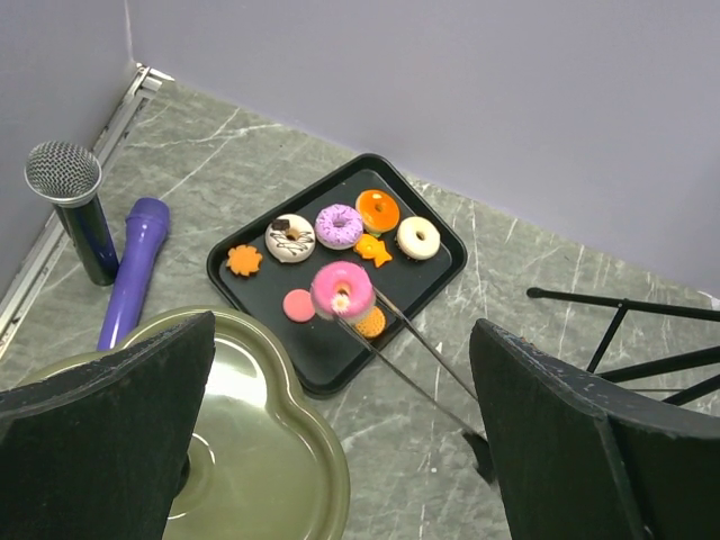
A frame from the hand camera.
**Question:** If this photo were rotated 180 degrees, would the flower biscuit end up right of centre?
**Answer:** Yes.

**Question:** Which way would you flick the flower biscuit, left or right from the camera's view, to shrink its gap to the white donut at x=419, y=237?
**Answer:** Right.

